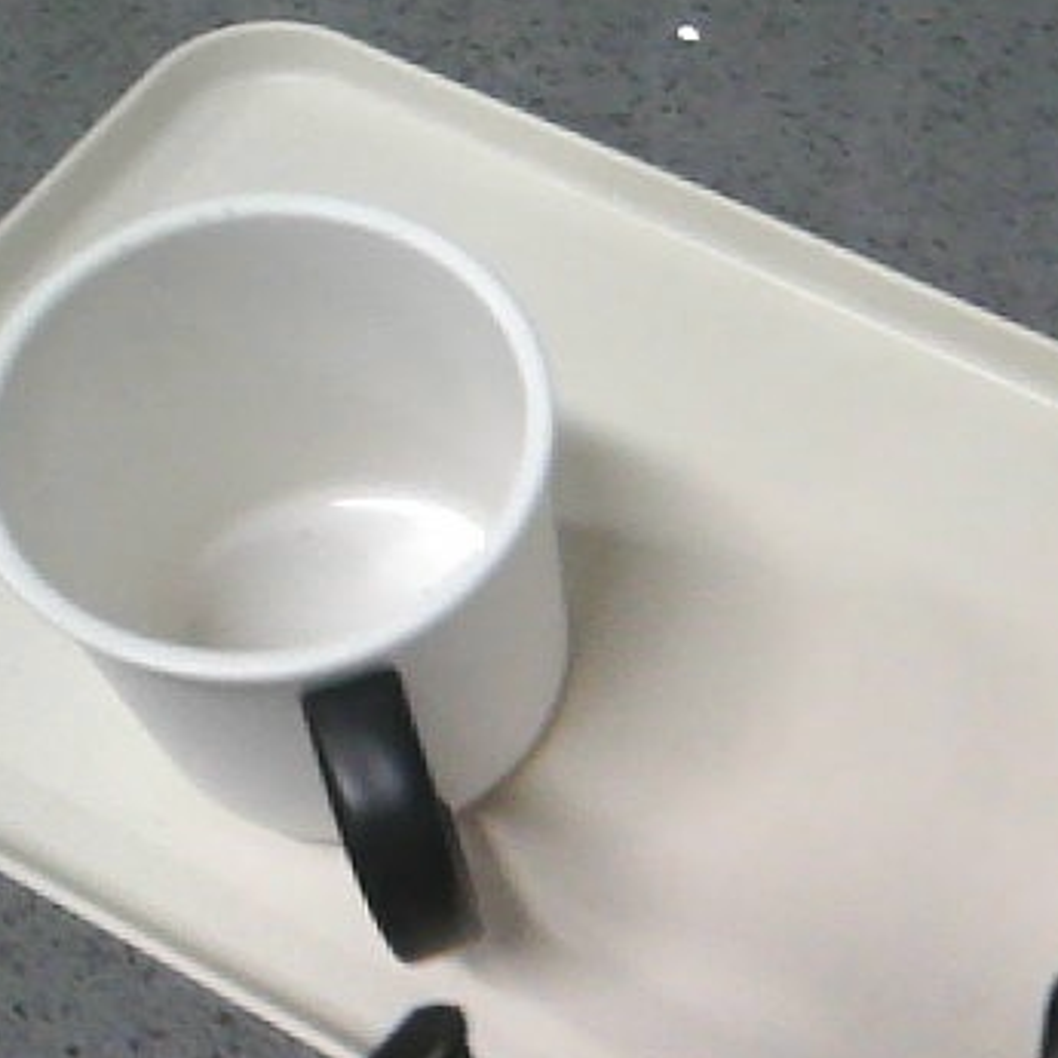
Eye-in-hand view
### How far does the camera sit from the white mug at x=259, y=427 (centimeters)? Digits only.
31

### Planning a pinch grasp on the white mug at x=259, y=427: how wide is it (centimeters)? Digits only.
12

